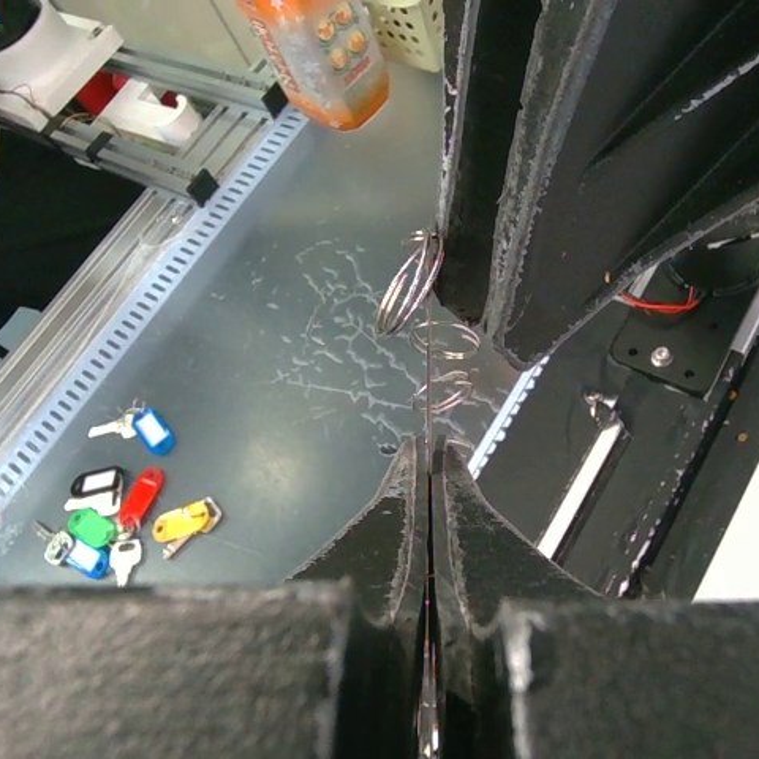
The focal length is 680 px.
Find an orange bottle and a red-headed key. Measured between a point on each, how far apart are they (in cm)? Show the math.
Orange bottle: pixel (313, 32), depth ~ 55.2 cm
Red-headed key: pixel (138, 505), depth ~ 52.5 cm
Offset across the image ~ 40.1 cm
Depth offset = 55.2 - 52.5 = 2.7 cm
Distance = sqrt(offset across the image**2 + depth offset**2) = sqrt(40.1**2 + 2.7**2) = 40.2 cm
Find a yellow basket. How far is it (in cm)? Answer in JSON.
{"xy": [411, 46], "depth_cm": 63.6}
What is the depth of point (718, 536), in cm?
41.6
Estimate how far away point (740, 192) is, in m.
0.119
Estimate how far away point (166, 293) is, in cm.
62.5
